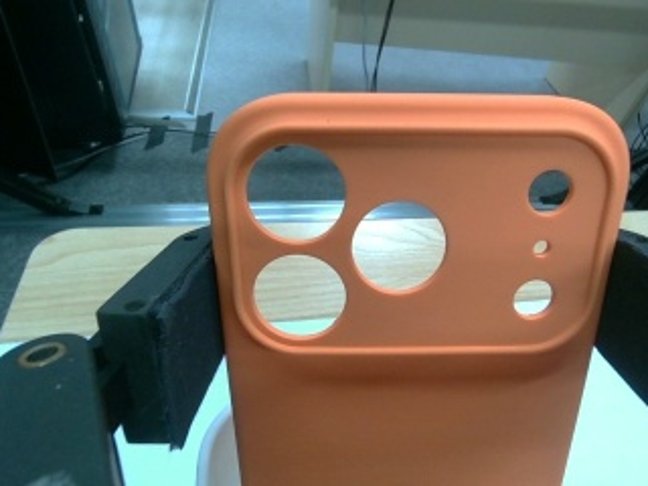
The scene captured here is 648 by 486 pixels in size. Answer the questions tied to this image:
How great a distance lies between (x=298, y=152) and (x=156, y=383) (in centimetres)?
142.6

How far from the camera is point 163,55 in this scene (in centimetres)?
172.5

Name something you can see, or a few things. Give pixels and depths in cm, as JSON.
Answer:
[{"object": "orange phone case", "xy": [418, 304], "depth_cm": 7.5}]

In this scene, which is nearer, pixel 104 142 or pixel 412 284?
pixel 412 284

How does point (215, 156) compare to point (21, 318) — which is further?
point (21, 318)

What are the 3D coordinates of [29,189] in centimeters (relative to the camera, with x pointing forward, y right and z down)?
(110.3, -69.8, -12.8)

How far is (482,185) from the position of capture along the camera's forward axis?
6.9 centimetres

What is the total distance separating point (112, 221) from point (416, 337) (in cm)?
120.8

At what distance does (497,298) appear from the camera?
7.4 centimetres

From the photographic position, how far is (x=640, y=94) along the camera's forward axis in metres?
1.48

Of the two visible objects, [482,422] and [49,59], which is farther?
[49,59]

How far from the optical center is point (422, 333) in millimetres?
76

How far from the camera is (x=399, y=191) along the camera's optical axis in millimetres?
70

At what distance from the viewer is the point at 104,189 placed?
124.5 cm

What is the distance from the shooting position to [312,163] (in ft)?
4.69

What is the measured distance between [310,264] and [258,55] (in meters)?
1.74

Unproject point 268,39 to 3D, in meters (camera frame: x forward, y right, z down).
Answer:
(1.944, -0.239, -0.890)

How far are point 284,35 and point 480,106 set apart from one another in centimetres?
213.6
